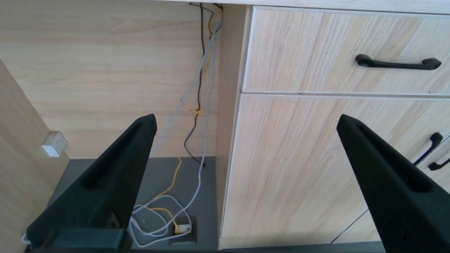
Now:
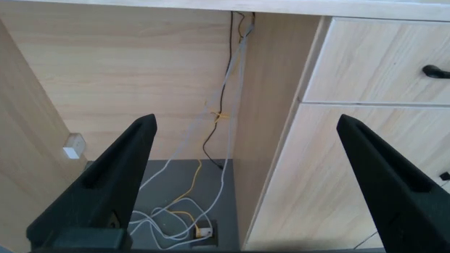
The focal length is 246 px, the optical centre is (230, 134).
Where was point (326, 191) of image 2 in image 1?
[287, 183]
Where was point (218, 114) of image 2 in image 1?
[196, 112]
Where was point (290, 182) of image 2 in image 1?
[250, 175]
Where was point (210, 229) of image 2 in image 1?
[189, 225]
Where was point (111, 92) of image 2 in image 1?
[88, 90]
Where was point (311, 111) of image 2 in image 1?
[254, 101]
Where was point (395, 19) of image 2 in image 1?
[316, 8]
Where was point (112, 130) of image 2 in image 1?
[92, 128]
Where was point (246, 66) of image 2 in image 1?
[219, 62]
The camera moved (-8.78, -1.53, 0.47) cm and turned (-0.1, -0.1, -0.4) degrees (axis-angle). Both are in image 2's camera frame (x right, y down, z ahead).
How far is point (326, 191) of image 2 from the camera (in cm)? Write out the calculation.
Match in image 1: (287, 183)
Lens distortion: small
Corrected for the turn = (287, 183) rotated by (0.1, 0.1, 0.4) degrees = (287, 183)
Disparity in x = 287 − 326 = -39 px
Pixels from centre = 287 − 230 = 57 px
Depth = (focal length × move right − pixels from centre × move ahead) ÷ disparity = (246 × (-8.78) − 57 × 0.47) ÷ (-39) = (-2159.88 − 26.79) ÷ (-39) = -2186.67 ÷ (-39) = 56.1 cm
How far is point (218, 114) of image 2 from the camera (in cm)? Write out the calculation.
Match in image 1: (196, 112)
Lens distortion: small
Corrected for the turn = (196, 112) rotated by (0.1, 0.1, 0.4) degrees = (197, 111)
Disparity in x = 197 − 218 = -21 px
Pixels from centre = 197 − 230 = -33 px
Depth = (focal length × move right − pixels from centre × move ahead) ÷ disparity = (246 × (-8.78) − (-33) × 0.47) ÷ (-21) = (-2159.88 − (-15.51)) ÷ (-21) = -2144.37 ÷ (-21) = 102.1 cm
